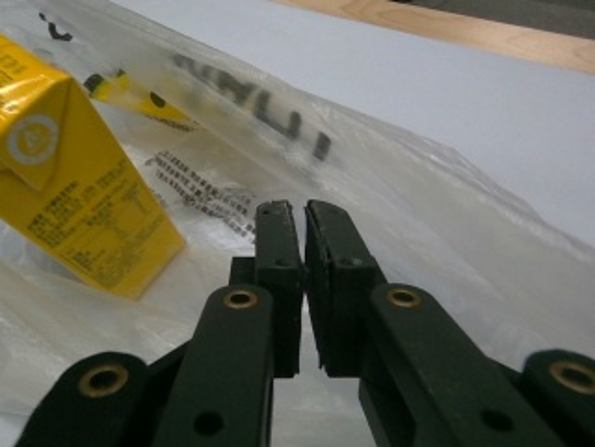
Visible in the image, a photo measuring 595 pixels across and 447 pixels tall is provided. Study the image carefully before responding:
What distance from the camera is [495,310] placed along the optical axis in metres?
0.177

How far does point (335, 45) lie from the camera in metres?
0.268

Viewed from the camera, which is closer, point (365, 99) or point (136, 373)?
point (136, 373)

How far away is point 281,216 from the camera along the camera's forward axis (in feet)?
0.330

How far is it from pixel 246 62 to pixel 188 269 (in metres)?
0.147

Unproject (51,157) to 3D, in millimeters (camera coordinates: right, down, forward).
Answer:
(-71, -19, 113)

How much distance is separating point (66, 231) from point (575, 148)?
0.239m

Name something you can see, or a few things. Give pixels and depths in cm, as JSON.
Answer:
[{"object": "carton", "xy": [39, 159], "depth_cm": 11.0}]

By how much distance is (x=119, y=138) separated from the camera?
0.229 metres

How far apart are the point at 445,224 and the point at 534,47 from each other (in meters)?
0.176

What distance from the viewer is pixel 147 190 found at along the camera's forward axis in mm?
153

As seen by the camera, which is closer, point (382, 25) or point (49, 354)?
point (49, 354)

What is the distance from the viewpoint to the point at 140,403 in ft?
0.168

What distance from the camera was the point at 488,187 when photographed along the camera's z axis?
20.5 cm

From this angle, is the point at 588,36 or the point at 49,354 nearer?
the point at 49,354

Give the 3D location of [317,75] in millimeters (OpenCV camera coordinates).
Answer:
(12, -93, 255)

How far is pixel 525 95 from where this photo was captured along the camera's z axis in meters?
0.235
